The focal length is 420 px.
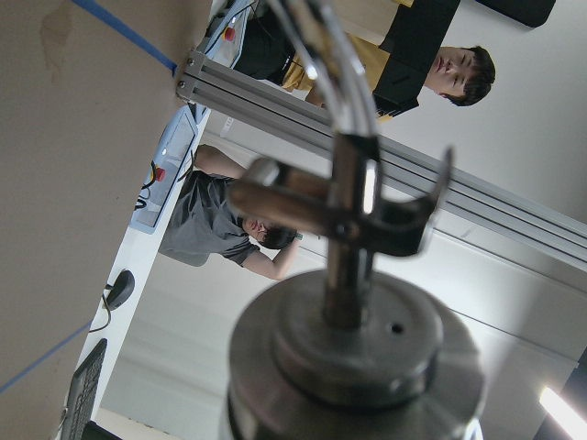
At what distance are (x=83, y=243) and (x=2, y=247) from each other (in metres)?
0.160

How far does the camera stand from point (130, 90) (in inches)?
18.37

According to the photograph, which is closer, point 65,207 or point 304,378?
point 304,378

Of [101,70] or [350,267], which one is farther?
[101,70]

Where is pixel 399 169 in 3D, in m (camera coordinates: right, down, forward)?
(0.147, -0.070, 0.596)

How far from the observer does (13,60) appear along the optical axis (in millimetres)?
280

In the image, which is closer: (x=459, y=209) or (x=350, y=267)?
(x=350, y=267)

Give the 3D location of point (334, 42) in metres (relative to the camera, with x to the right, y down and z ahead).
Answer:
(0.012, -0.051, 0.124)

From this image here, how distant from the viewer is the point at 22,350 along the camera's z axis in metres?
0.471

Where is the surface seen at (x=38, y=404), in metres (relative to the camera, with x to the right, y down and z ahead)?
(-0.356, 0.259, 0.586)

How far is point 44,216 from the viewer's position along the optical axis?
1.317 ft

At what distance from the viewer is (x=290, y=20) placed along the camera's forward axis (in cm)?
12.7

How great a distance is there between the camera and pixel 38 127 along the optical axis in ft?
1.103

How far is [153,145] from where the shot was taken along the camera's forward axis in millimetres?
608

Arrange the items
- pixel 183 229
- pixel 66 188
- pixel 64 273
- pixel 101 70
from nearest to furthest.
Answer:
pixel 101 70
pixel 66 188
pixel 64 273
pixel 183 229

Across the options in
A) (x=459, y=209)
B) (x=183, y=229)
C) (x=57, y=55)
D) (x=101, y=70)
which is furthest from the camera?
(x=183, y=229)

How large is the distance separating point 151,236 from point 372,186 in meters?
1.168

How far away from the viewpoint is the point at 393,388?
0.119m

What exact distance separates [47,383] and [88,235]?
23.9 centimetres

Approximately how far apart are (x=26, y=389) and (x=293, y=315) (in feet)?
1.770

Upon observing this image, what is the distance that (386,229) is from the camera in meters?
0.127

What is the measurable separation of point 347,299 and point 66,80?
1.068 feet

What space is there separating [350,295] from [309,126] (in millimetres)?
482
